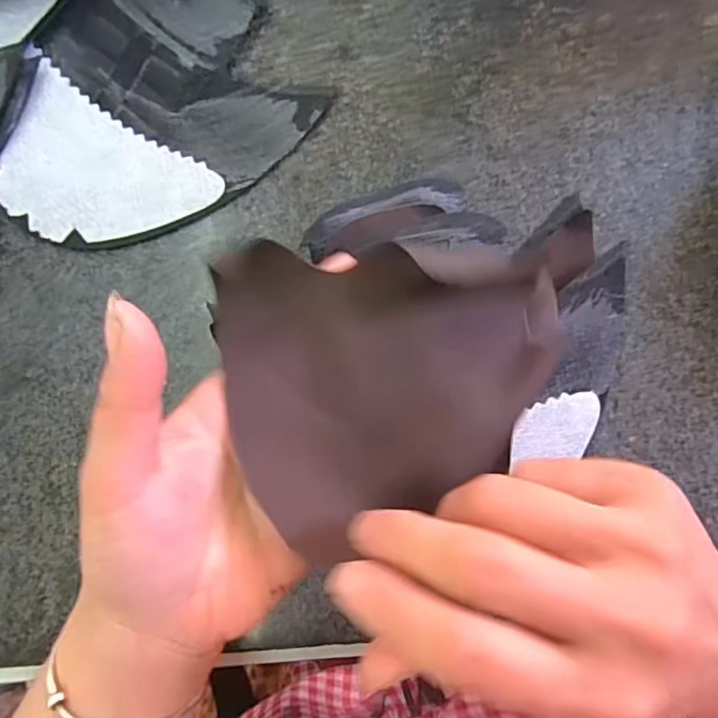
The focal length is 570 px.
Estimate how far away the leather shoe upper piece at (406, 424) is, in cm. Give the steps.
Endpoints: (217, 347), (559, 347)
True size ~ 13.7 cm
Size in the image = 559 - 217 = 342 px
Distance = focal length * true size / size in the image = 570 * 13.7 / 342 = 22.8 cm
